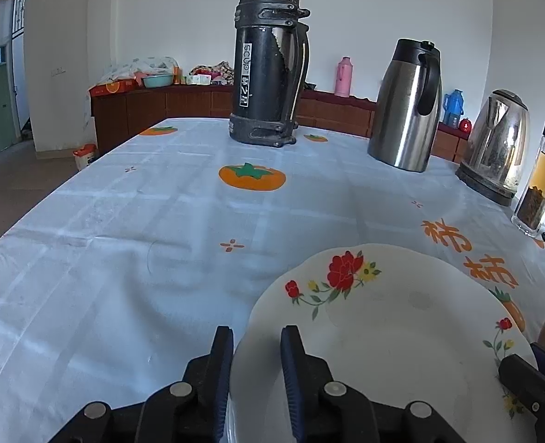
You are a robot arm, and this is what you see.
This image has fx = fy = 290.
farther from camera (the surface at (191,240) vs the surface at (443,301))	surface at (191,240)
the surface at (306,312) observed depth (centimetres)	14.2
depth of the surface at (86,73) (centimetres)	227.1
